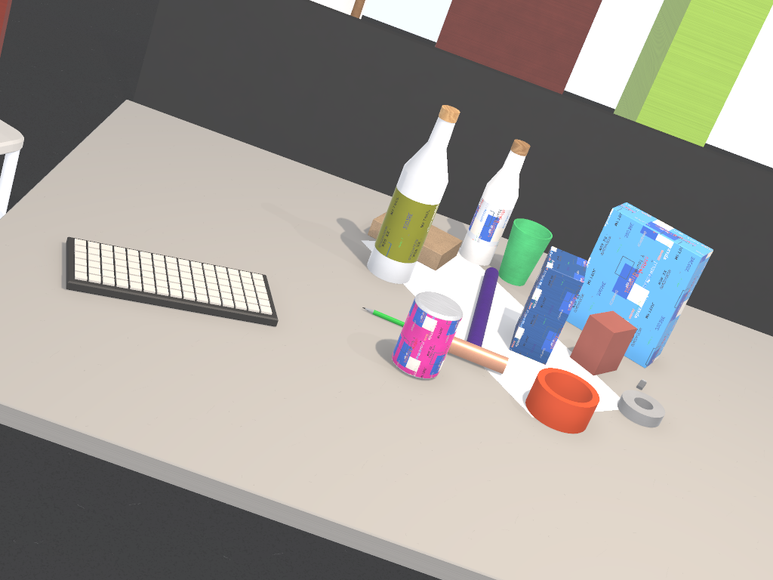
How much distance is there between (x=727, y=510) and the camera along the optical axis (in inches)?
70.45

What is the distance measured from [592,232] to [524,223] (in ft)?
1.03

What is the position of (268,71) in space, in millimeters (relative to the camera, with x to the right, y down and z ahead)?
(-229, -424, 2433)

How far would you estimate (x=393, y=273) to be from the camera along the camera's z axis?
2058mm

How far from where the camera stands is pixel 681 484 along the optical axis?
1811 millimetres

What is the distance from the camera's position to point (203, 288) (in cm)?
180.2

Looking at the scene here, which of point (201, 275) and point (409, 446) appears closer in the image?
point (409, 446)

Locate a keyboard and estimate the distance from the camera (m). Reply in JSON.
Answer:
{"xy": [168, 282], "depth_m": 1.789}

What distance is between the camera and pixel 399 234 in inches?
79.84

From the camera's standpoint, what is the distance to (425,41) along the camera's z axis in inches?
249.79

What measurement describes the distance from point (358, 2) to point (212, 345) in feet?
6.89

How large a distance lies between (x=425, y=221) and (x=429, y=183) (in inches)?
2.71

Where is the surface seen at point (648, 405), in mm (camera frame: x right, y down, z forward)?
(410, 182, 1964)

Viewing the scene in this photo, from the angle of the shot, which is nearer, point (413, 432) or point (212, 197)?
point (413, 432)

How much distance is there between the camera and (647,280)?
2072 mm

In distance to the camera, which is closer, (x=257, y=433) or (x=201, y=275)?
(x=257, y=433)

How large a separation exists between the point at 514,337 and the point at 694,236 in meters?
0.66

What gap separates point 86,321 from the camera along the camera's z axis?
1.66 meters
